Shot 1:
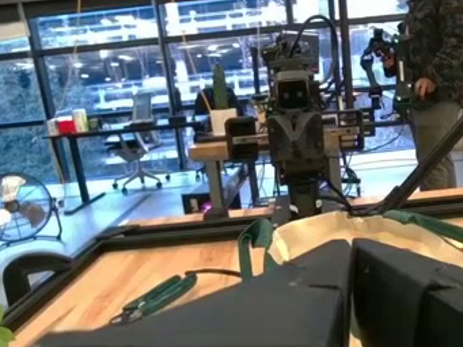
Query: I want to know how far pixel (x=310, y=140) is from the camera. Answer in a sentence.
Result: The distance between the lens and pixel (x=310, y=140) is 703 mm.
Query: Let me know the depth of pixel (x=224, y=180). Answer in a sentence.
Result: The z-distance from the camera to pixel (x=224, y=180) is 2436 mm.
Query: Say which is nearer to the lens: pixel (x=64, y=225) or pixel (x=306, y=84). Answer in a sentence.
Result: Between pixel (x=64, y=225) and pixel (x=306, y=84), the one that comes first in depth is pixel (x=306, y=84).
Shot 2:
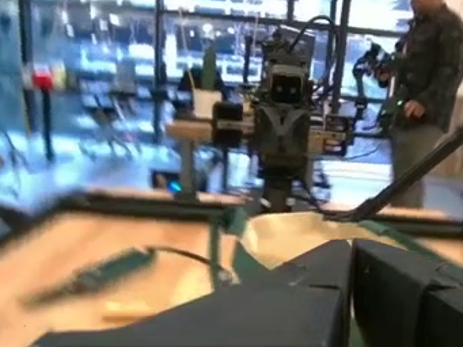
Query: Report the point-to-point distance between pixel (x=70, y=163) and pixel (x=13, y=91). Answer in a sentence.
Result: Measured in 3D, the distance from pixel (x=70, y=163) to pixel (x=13, y=91) is 907 mm.
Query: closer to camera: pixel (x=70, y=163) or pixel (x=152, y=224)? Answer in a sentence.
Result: Checking pixel (x=70, y=163) against pixel (x=152, y=224), the one with less depth is pixel (x=152, y=224).
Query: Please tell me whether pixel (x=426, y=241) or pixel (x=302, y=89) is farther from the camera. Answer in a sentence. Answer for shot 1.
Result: Comparing pixel (x=426, y=241) with pixel (x=302, y=89), the object at greater depth is pixel (x=302, y=89).
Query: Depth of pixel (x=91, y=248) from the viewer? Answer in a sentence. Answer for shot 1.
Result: Pixel (x=91, y=248) has a depth from the camera of 808 mm.
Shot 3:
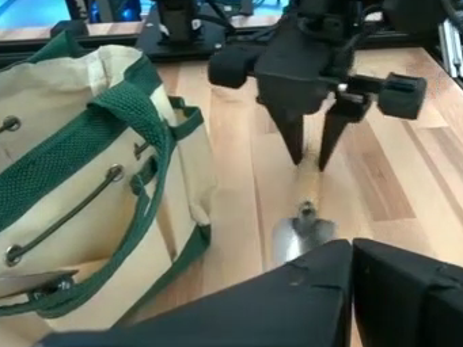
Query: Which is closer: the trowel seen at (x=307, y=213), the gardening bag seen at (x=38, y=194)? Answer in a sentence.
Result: Of the trowel seen at (x=307, y=213) and the gardening bag seen at (x=38, y=194), nearest the camera position is the gardening bag.
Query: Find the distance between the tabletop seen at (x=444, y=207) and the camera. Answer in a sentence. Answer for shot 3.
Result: The range from the camera to the tabletop seen at (x=444, y=207) is 356 mm.
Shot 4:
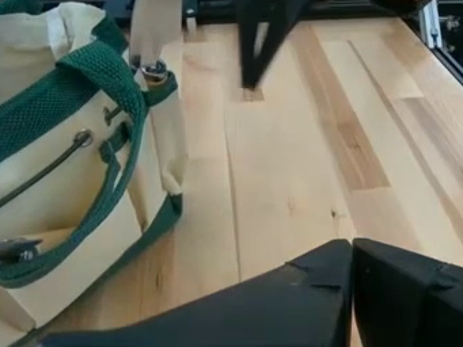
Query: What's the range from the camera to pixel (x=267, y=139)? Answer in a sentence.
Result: The range from the camera to pixel (x=267, y=139) is 419 mm.
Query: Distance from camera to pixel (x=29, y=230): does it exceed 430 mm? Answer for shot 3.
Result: no
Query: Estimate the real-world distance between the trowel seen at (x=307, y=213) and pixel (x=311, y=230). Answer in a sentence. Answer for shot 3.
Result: The trowel seen at (x=307, y=213) and pixel (x=311, y=230) sit about 21 mm from each other.
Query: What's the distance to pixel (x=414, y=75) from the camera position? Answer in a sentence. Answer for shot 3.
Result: In camera coordinates, pixel (x=414, y=75) has a depth of 563 mm.
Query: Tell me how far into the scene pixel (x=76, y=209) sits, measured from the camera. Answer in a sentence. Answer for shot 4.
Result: From the look of it, pixel (x=76, y=209) is 225 mm from the camera.
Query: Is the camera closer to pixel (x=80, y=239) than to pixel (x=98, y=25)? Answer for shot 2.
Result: yes
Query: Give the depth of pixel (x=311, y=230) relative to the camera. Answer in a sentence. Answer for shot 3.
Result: The range from the camera to pixel (x=311, y=230) is 345 mm.
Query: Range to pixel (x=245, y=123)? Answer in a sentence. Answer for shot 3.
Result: From the look of it, pixel (x=245, y=123) is 501 mm from the camera.
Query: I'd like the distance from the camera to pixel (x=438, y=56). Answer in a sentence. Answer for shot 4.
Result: Measured from the camera, pixel (x=438, y=56) is 532 mm away.
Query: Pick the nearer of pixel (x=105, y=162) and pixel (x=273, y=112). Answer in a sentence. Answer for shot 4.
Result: Pixel (x=105, y=162) and pixel (x=273, y=112) differ in depth, and the closer of them is pixel (x=105, y=162).
